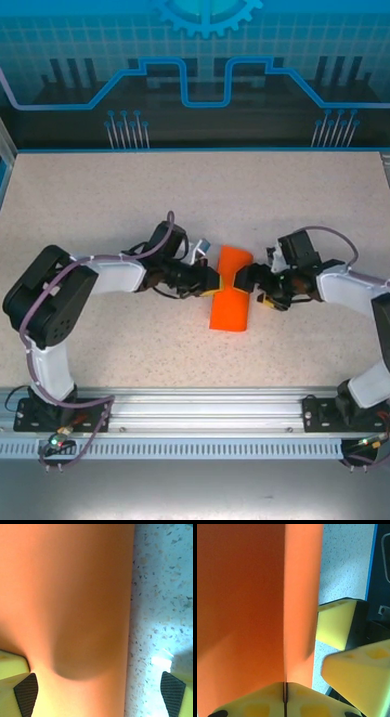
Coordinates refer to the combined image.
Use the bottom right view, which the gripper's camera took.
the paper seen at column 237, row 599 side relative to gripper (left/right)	Left.
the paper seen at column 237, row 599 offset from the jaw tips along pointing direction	6 millimetres.
